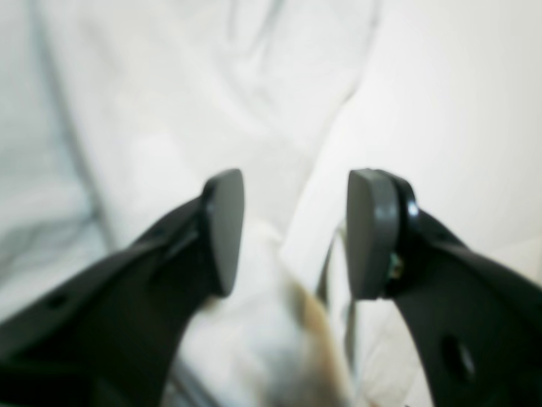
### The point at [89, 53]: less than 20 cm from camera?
yes

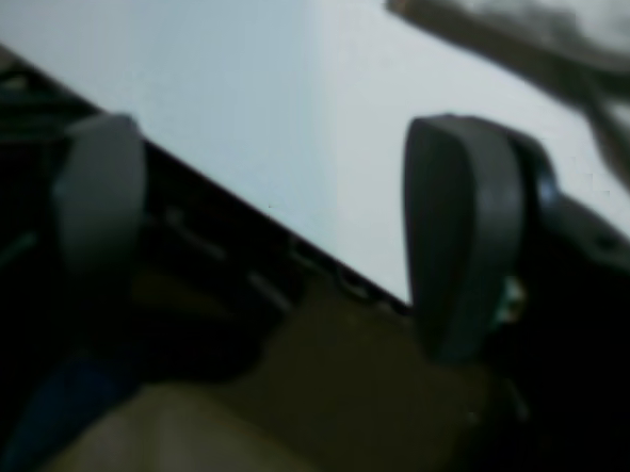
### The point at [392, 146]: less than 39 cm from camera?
yes

